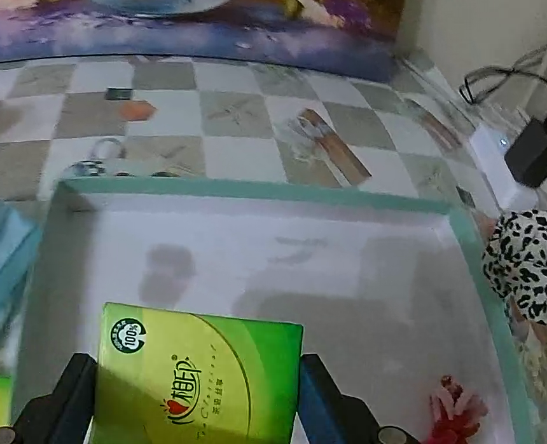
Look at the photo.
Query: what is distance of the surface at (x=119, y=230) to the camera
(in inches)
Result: About 9 inches.
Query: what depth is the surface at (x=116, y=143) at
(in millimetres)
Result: About 280 millimetres.
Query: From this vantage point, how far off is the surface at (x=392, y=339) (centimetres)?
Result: About 23 centimetres.
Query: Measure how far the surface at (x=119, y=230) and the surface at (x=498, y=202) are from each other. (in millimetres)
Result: About 375 millimetres.
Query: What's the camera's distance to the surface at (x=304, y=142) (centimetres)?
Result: About 33 centimetres.
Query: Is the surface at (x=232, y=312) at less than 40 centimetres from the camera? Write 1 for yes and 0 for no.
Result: 1
